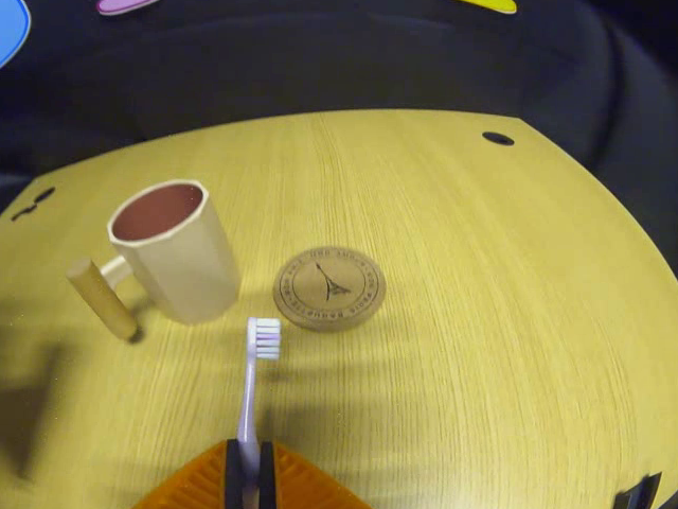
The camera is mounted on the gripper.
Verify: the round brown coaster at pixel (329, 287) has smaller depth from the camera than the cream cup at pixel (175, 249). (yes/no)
No
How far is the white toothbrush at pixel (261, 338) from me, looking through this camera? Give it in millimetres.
159 mm
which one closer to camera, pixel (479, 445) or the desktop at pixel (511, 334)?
Pixel (479, 445)
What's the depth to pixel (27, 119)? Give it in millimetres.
400 mm
